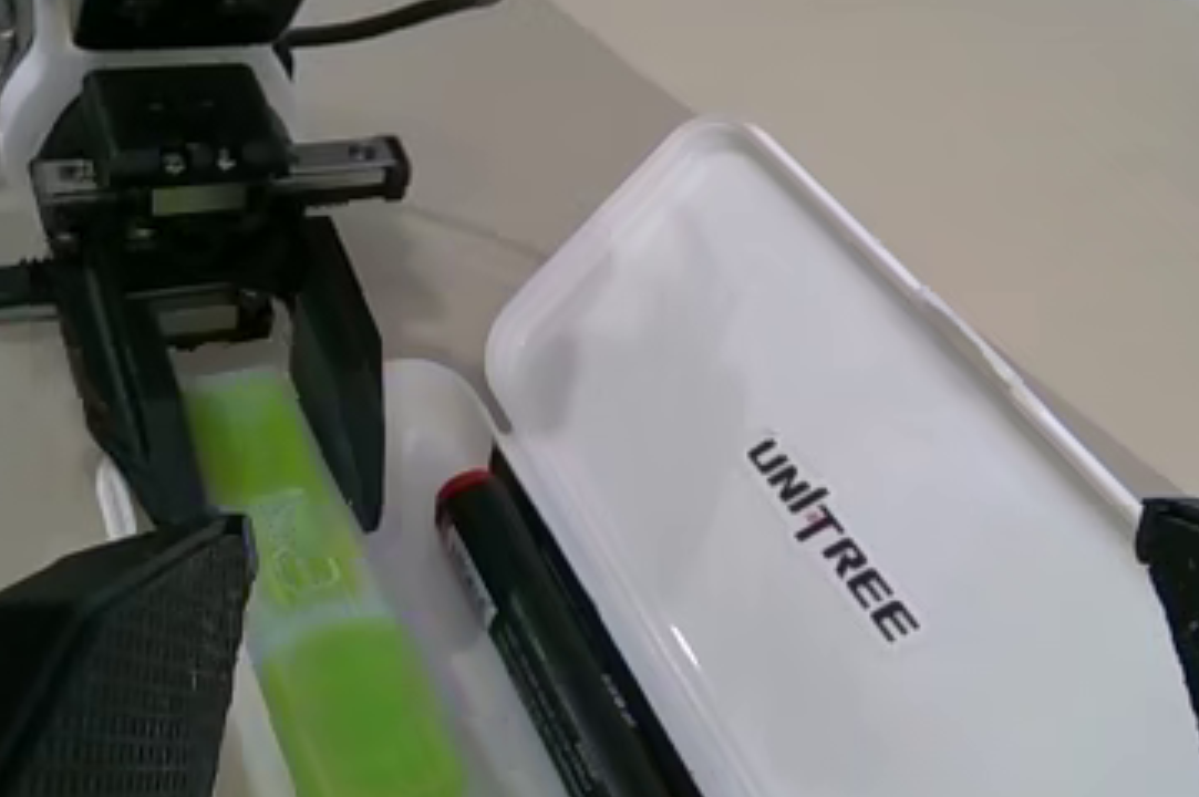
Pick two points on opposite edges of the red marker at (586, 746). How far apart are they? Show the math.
Actual size ≈ 1.6 cm
Edges: (555, 762), (629, 725)
Size in pixels = √((629 - 555)² + (762 - 725)²) = 83 px
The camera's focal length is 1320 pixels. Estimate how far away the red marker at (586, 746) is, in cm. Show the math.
Distance = focal length · actual size / size in pixels = 1320 · 1.6 / 83 = 25.4 cm
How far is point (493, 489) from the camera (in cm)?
29.8
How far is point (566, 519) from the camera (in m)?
0.301
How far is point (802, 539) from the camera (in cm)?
26.6
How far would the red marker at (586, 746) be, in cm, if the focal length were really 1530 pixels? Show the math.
Distance = focal length · actual size / size in pixels = 1530 · 1.6 / 83 = 29.5 cm
